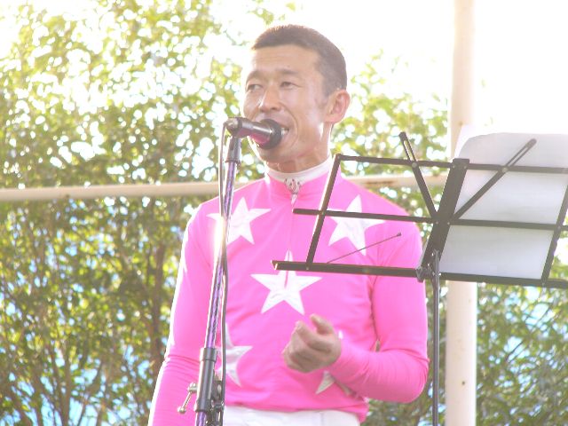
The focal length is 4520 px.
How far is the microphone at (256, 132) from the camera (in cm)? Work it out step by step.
Edge pixels: (228, 119), (280, 140)
True size across the view ~ 9.4 cm
Apparent size = sqrt((280 - 228)**2 + (140 - 119)**2) = 56 px
Distance = focal length * true size / apparent size = 4520 * 9.4 / 56 = 758.7 cm
